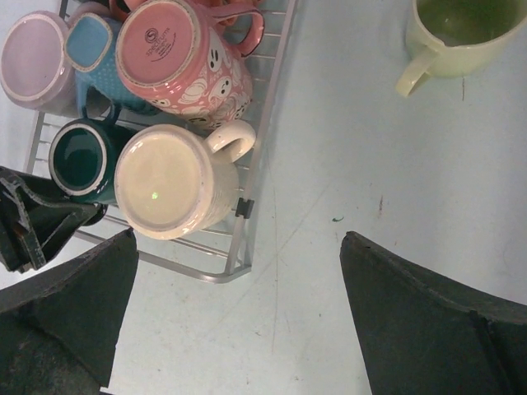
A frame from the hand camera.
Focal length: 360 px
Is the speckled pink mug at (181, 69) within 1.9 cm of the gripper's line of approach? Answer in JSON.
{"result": false}
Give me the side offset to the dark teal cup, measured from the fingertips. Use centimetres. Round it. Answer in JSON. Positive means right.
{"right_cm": -14}
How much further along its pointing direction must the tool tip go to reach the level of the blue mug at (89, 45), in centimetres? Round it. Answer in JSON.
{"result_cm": 23}
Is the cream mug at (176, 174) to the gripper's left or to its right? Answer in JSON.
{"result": "left"}
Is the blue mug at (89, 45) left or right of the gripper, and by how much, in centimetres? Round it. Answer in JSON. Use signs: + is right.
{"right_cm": -13}
